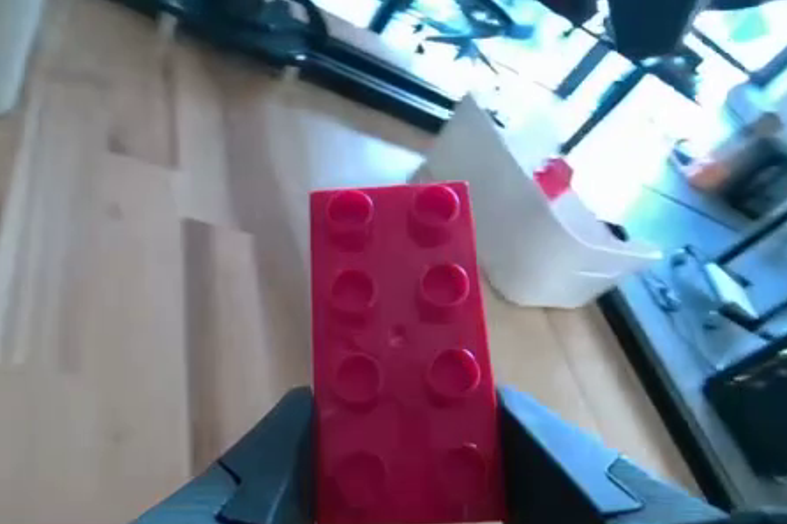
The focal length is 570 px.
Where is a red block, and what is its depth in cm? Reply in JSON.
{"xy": [408, 473], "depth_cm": 9.2}
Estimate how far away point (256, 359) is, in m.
0.297
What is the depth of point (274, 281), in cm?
34.1
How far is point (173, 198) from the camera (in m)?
0.340
